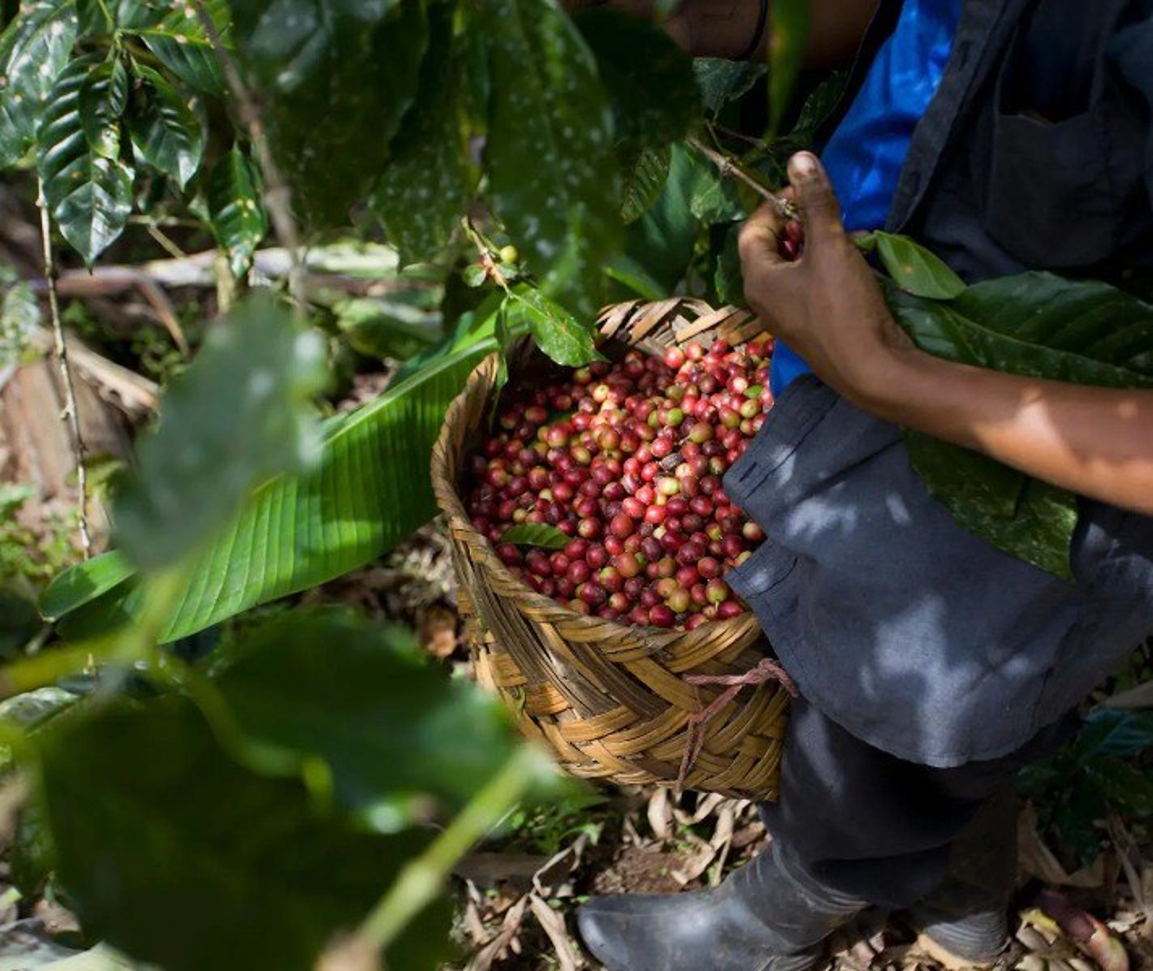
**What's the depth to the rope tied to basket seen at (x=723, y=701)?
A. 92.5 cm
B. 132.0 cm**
B. 132.0 cm

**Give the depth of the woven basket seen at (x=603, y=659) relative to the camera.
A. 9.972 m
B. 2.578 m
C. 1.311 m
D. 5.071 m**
C. 1.311 m

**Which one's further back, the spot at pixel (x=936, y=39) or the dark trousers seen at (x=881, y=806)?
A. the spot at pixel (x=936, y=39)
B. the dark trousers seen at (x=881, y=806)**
B. the dark trousers seen at (x=881, y=806)

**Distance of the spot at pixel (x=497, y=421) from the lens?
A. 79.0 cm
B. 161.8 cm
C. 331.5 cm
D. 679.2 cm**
B. 161.8 cm

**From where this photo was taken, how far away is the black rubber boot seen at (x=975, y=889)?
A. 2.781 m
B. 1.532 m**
B. 1.532 m

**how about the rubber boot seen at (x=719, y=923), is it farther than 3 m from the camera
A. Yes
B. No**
B. No

